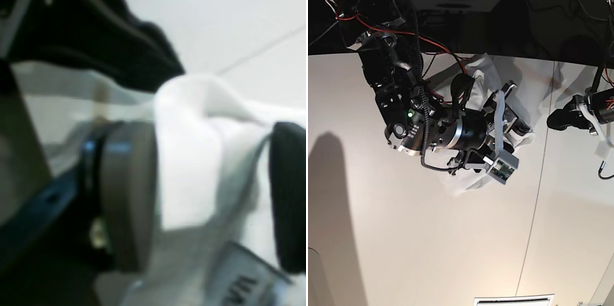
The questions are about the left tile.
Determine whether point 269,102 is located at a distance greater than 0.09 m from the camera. yes
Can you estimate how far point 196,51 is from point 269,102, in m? 0.066 m
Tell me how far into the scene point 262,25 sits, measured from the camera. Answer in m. 0.246 m
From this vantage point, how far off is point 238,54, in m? 0.248 m
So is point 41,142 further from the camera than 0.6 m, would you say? no
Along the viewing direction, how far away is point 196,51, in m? 0.259 m
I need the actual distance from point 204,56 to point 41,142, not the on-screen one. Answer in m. 0.142 m
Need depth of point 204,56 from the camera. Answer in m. 0.256 m
